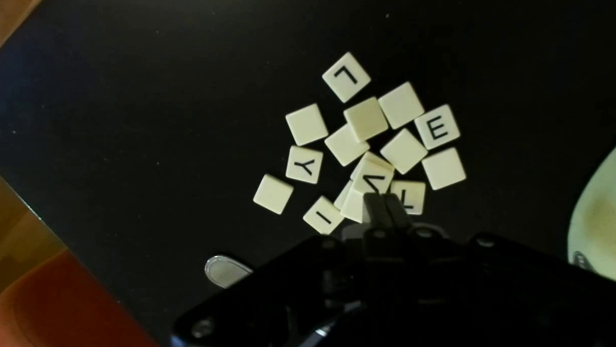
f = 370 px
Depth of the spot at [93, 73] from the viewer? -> 0.214 metres
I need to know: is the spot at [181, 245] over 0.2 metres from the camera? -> Yes
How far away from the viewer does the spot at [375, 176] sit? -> 0.203 metres
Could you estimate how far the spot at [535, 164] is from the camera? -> 0.193 metres
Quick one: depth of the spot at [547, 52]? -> 0.177 metres
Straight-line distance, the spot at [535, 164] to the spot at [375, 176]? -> 0.083 metres
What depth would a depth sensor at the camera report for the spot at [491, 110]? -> 0.189 metres
